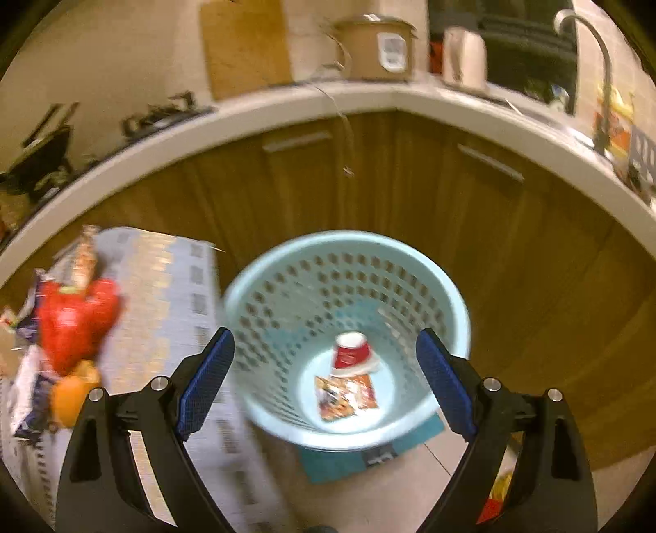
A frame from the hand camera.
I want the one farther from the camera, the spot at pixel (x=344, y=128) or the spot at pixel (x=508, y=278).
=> The spot at pixel (x=344, y=128)
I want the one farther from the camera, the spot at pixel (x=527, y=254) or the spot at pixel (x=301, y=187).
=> The spot at pixel (x=301, y=187)
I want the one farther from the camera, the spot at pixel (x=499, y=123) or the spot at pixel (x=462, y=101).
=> The spot at pixel (x=462, y=101)
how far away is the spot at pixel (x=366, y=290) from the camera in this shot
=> Approx. 0.387 m
